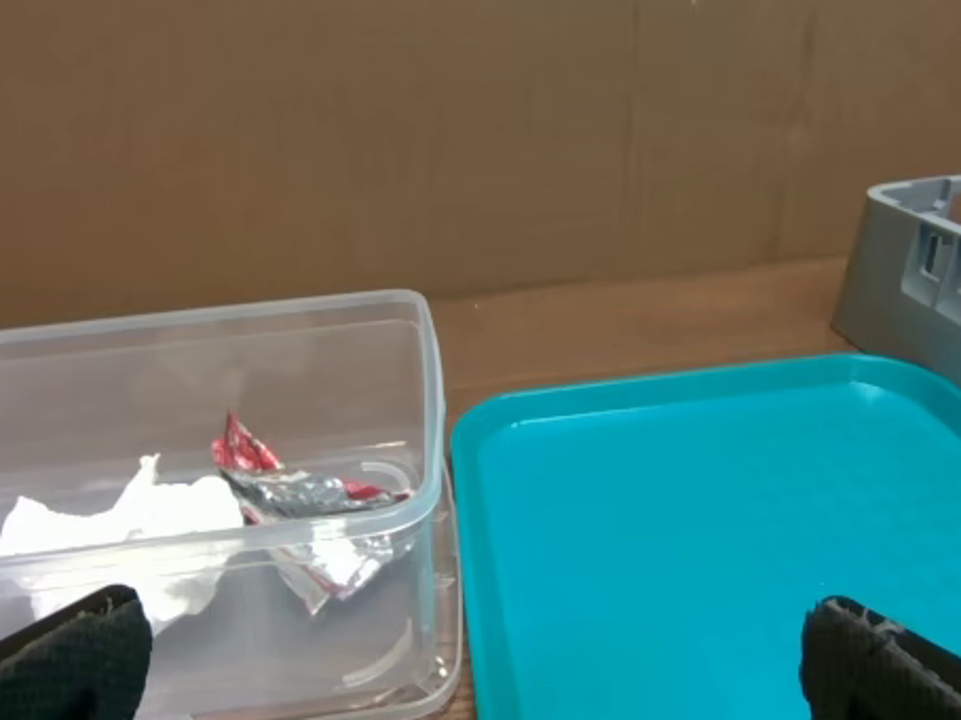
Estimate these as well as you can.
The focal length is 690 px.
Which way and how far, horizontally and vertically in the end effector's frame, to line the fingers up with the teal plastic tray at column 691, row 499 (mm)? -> 112 right; 142 down
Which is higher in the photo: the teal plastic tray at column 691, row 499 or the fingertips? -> the teal plastic tray at column 691, row 499
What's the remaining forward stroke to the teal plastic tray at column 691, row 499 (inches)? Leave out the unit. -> 8.9
